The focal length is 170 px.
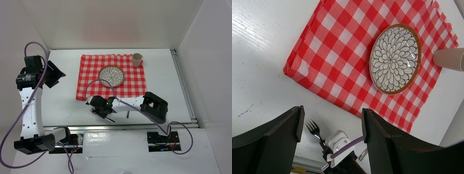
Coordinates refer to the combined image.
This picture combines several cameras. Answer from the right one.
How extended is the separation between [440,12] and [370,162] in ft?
2.143

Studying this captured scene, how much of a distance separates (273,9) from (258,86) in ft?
0.538

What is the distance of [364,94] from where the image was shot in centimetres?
51.6

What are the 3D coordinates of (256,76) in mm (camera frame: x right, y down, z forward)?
(-195, -24, 361)

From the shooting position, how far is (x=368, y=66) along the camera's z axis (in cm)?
50.4

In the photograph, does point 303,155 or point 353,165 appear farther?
point 303,155

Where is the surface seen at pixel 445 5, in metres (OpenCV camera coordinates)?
(0.335, -0.280, 0.622)

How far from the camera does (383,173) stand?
8.3cm

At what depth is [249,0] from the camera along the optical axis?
1.068 feet

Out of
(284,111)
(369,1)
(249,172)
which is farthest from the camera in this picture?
(369,1)

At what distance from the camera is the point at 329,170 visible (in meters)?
0.361

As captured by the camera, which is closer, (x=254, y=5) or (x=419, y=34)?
(x=254, y=5)

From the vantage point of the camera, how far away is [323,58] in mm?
425

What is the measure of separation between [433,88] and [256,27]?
65.1 centimetres

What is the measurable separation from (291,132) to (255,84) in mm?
292

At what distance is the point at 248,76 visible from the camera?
35.2 cm

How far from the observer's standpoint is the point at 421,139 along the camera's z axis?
2.463ft
